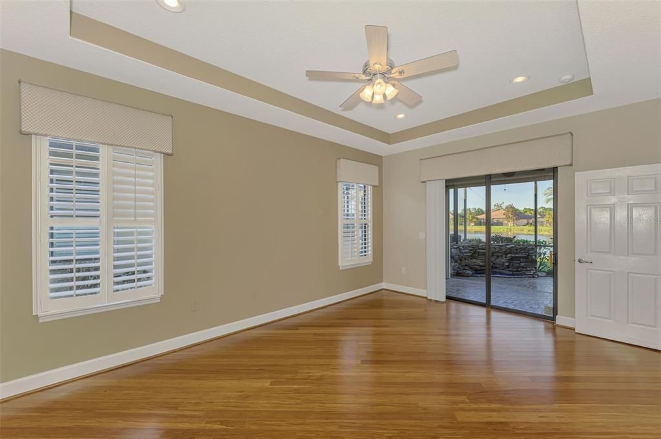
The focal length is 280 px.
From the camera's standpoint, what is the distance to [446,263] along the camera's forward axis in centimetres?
508

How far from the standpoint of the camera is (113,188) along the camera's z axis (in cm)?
265

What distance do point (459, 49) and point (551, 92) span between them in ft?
5.40

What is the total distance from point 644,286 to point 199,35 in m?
5.25

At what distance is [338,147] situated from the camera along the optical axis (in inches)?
192

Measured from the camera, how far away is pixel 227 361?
110 inches

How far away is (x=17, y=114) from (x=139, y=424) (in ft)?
8.53

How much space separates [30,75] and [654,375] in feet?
19.8

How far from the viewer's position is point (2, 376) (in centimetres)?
216

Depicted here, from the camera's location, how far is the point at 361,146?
512 cm

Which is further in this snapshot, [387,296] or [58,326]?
[387,296]

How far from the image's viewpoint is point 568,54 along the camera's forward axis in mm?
2646

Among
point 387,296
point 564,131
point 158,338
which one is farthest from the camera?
point 387,296

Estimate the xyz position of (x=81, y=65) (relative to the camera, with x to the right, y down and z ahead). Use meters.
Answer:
(-2.18, -1.35, 2.42)

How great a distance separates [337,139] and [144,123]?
276 cm

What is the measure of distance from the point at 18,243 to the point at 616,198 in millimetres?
5987

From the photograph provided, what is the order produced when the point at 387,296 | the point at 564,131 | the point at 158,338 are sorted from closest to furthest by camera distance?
the point at 158,338, the point at 564,131, the point at 387,296

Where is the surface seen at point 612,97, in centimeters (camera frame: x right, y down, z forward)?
(314, -136, 307)

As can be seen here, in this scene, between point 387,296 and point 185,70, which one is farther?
point 387,296

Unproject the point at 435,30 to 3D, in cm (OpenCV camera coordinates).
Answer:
(88, -159, 233)

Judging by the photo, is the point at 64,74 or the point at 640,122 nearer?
the point at 64,74

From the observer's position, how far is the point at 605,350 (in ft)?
9.93

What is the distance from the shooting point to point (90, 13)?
2.12m
